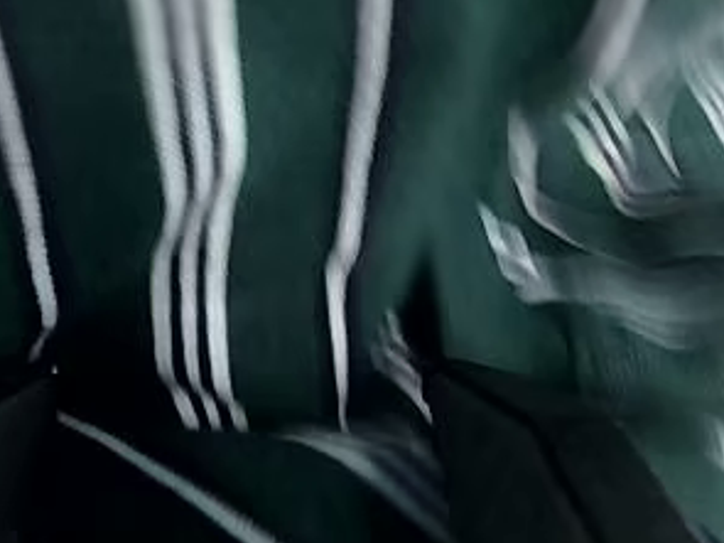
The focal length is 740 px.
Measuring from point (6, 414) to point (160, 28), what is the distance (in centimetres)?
4.3

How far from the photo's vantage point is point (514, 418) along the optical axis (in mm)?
75

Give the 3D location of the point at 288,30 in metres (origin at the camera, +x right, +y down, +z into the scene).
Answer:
(-0.008, -0.026, 0.084)

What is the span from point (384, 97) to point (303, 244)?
0.063 ft

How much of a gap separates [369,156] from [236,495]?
44mm

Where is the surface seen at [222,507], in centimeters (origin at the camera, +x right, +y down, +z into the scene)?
(-1.7, 2.8, 8.6)

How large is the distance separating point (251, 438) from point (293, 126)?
0.126ft

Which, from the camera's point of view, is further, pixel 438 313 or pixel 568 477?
pixel 438 313

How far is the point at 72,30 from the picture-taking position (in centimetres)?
7.3

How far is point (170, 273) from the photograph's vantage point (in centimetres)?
8.9

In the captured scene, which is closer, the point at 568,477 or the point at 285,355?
the point at 568,477

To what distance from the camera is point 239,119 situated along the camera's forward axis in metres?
0.086

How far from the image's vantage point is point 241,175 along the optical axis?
0.088 meters

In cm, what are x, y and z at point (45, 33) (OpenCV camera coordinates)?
(-3.1, -2.3, 7.2)

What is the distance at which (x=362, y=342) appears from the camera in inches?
3.95

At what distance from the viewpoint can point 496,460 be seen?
0.077m

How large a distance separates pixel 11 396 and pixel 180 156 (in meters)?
0.033

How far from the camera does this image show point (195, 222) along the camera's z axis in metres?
0.088

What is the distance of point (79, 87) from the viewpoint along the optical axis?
0.075m
